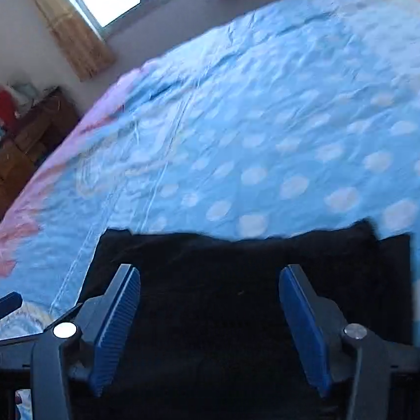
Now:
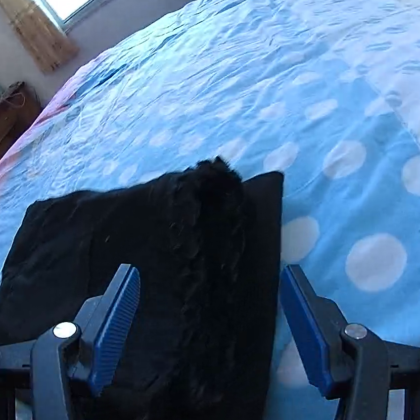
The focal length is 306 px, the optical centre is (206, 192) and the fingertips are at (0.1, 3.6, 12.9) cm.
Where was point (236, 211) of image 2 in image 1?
[377, 273]
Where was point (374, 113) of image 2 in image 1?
out of view
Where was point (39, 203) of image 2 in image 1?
[116, 234]
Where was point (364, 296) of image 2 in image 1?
out of view
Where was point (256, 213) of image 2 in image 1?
[393, 274]
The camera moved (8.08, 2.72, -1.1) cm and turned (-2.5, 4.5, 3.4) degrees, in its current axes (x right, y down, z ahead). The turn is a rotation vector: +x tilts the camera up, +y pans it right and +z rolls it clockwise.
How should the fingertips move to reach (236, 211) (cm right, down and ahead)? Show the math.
Match in image 1: (377, 273)
Lens distortion: too large to triangulate
Estimated depth ~ 18.7 cm
Right of the camera = (x - centre x) * depth / focal length = (236 - 206) * 18.7 / 306 = 1.8 cm
Down from the camera = (y - centre y) * depth / focal length = (211 - 192) * 18.7 / 306 = 1.2 cm
From the fingertips = (right, down, depth) - fingertips = (1.8, 1.2, 18.7) - (0.1, 3.6, 12.9) = (1.7, -2.4, 5.8) cm
Is that point where the fingertips would close? no
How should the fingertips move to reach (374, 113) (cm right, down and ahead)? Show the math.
Match in image 1: out of view, so can't triangulate
Estimated depth ~ 19.1 cm
Right of the camera ~ 12.1 cm
Down from the camera ~ -5.7 cm
From the fingertips = (right, down, depth) - fingertips = (12.1, -5.7, 19.1) - (0.1, 3.6, 12.9) = (12.0, -9.3, 6.2) cm
Is that point where the fingertips would close? no
